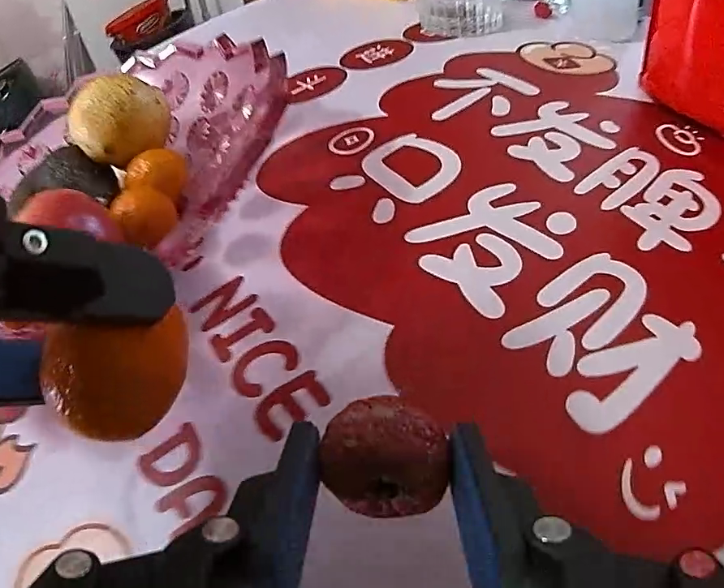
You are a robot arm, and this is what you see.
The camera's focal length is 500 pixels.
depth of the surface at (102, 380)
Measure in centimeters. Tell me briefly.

In this image, the depth of the surface at (102, 380) is roughly 9.8 cm.

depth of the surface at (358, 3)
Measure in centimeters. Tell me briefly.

In this image, the depth of the surface at (358, 3) is roughly 48.7 cm.

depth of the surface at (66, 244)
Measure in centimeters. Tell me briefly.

In this image, the depth of the surface at (66, 244) is roughly 8.4 cm.

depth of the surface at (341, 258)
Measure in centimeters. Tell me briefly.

In this image, the depth of the surface at (341, 258) is roughly 24.8 cm.

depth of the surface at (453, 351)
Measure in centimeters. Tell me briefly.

In this image, the depth of the surface at (453, 351) is roughly 20.3 cm.

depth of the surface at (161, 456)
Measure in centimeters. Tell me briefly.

In this image, the depth of the surface at (161, 456) is roughly 19.6 cm.

